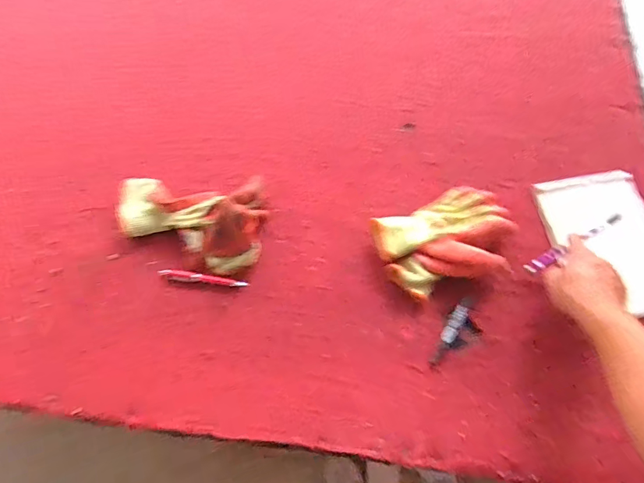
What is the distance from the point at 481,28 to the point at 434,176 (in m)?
0.442

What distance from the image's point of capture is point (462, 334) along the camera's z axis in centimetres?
68.6

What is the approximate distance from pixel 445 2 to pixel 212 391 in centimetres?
102.1

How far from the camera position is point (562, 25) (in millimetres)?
1000

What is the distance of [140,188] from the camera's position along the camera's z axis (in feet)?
2.553

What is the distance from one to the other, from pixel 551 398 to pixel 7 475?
5.623 feet

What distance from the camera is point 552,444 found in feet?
2.098

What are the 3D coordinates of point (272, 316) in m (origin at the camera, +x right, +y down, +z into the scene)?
(-0.085, 0.128, 0.722)

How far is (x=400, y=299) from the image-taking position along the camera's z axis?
0.723 metres

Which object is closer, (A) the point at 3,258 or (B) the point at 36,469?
(A) the point at 3,258

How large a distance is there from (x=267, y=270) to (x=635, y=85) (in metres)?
0.851

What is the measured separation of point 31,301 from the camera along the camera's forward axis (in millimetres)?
720

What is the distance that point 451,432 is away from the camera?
0.638 metres

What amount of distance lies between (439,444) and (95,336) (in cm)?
58.0

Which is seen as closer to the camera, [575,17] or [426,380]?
[426,380]

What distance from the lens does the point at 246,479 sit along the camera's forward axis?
1366 mm

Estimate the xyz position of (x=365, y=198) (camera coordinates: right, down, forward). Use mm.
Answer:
(84, -83, 820)

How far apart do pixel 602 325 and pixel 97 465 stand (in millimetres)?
1597

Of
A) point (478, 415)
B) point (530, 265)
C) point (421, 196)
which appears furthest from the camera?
point (421, 196)

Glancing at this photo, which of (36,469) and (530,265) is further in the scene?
(36,469)

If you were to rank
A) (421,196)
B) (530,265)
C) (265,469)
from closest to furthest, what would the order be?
(530,265), (421,196), (265,469)

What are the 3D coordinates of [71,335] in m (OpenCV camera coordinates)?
(-0.417, 0.156, 0.702)

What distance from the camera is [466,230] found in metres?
0.721
